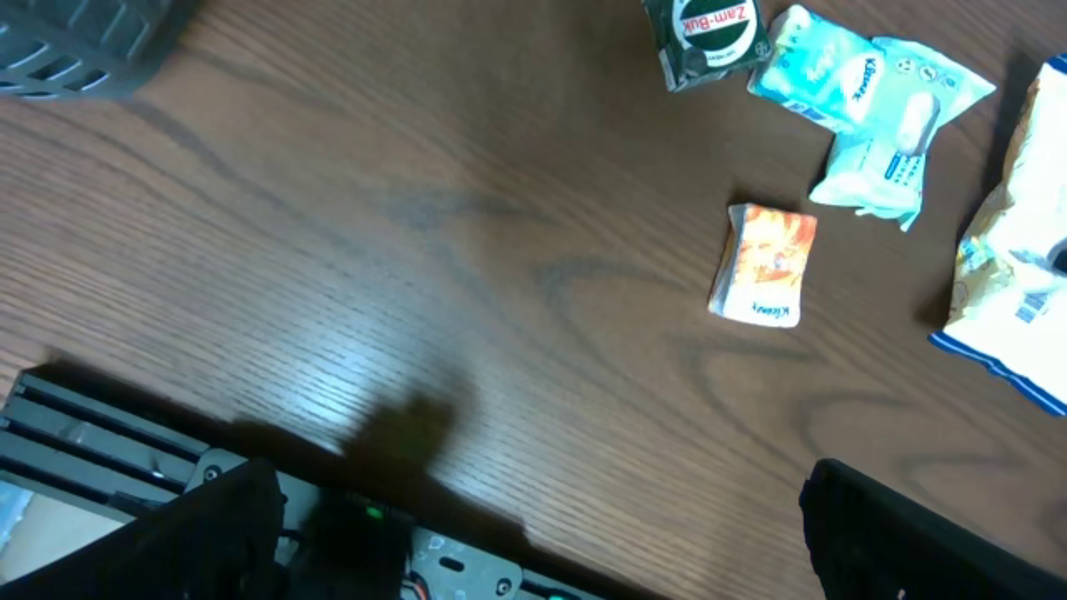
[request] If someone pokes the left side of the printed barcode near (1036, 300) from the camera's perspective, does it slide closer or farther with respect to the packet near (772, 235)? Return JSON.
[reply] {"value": "farther"}
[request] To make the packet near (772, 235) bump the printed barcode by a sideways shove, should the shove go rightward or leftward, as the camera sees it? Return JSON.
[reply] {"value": "rightward"}
